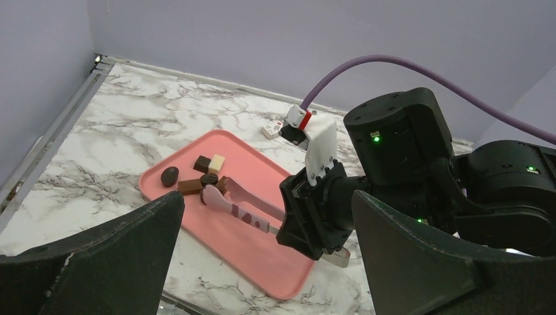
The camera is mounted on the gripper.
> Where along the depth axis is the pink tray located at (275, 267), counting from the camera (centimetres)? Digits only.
43.1
